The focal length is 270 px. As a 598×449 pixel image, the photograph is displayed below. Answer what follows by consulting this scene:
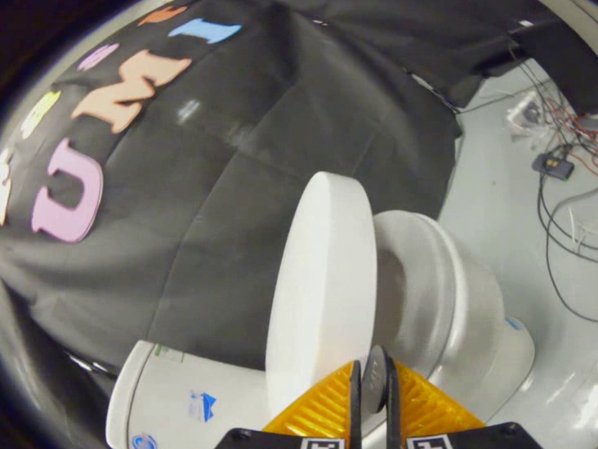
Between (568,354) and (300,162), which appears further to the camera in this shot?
(300,162)

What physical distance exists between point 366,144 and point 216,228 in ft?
1.629

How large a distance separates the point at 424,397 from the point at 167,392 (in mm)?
411

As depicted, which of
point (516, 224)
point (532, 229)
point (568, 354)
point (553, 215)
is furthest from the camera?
point (516, 224)

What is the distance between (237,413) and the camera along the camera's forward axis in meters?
0.311

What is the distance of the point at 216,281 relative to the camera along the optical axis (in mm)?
647

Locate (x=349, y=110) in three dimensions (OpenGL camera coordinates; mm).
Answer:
(128, 405, -749)

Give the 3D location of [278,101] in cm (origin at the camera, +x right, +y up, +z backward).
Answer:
(-8.2, 40.9, -70.3)

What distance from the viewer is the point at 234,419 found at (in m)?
0.293

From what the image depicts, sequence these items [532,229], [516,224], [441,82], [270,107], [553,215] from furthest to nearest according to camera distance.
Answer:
[441,82] → [270,107] → [516,224] → [532,229] → [553,215]

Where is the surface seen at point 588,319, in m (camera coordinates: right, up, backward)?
(0.428, -0.150, -0.195)

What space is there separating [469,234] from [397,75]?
713mm

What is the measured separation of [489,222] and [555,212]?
0.182m

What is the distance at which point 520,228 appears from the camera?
0.429 meters

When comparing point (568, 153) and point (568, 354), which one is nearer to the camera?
point (568, 354)

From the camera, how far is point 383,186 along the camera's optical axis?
75.0 cm

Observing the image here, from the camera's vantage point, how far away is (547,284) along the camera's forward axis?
1.008 feet

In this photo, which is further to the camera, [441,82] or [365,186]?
[441,82]

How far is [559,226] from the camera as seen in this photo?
13.17 inches

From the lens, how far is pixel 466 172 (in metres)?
0.722

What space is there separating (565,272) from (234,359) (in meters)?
0.803

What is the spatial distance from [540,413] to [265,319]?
2.171ft

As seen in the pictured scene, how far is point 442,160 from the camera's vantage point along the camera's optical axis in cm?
78.7
